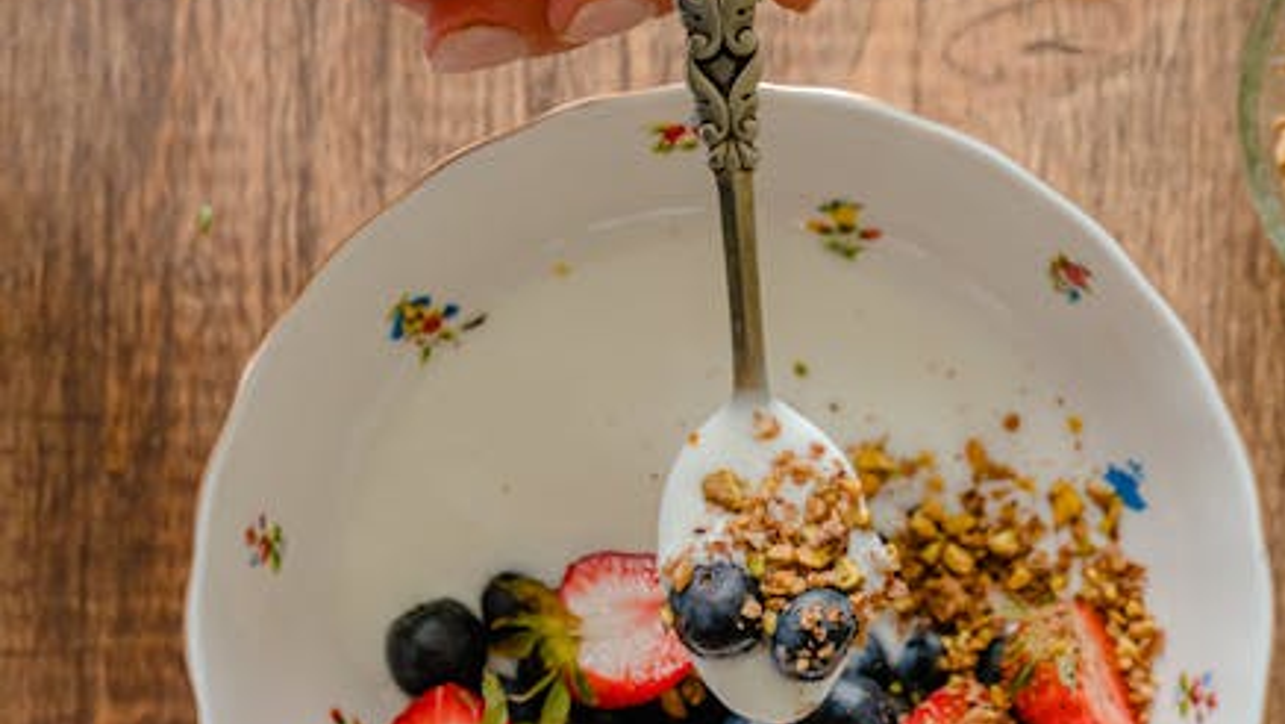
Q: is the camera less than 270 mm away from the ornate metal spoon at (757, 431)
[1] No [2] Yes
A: [1]
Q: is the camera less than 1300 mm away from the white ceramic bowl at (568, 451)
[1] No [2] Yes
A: [2]
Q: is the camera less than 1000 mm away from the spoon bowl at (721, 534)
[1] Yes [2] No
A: [1]
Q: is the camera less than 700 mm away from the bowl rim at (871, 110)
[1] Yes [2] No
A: [1]
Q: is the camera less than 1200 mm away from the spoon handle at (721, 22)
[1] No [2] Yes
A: [2]
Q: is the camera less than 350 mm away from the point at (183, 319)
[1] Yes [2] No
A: [2]
